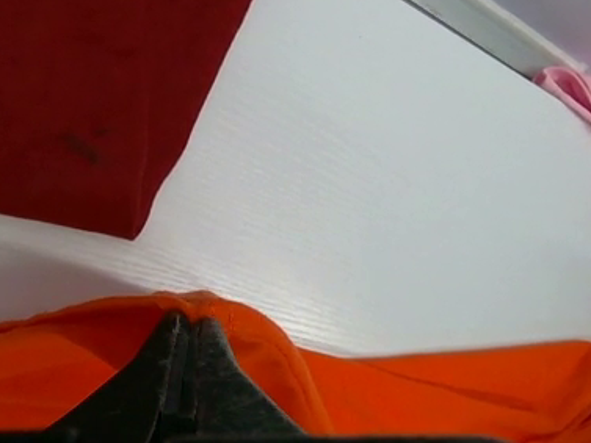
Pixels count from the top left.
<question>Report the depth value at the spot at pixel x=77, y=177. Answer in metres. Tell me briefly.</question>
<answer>Close to 0.263 meters.</answer>
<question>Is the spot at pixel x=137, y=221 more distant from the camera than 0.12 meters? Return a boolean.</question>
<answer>true</answer>
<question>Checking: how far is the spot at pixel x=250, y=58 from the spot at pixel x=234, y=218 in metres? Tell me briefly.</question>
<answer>~0.086 meters</answer>
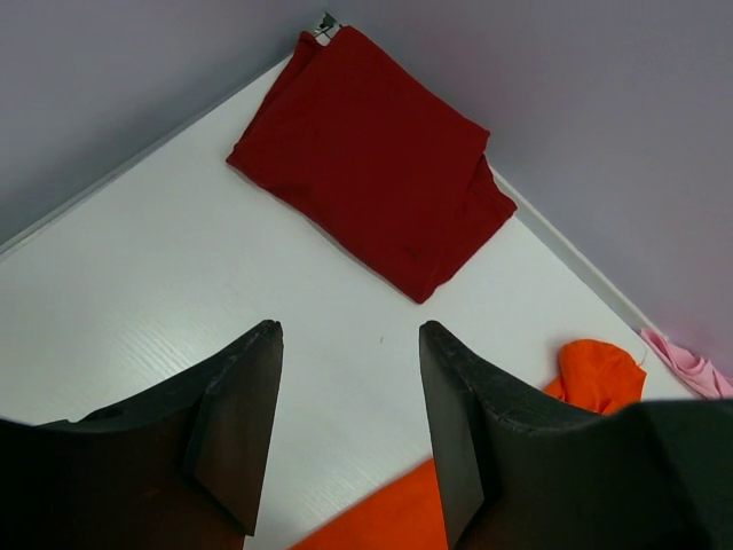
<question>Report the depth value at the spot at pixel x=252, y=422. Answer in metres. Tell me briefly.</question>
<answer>Close to 0.116 meters.</answer>
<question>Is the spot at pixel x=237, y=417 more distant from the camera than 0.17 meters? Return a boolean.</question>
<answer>false</answer>
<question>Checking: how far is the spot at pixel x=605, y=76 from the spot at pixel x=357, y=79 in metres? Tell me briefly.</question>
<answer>~0.248 meters</answer>
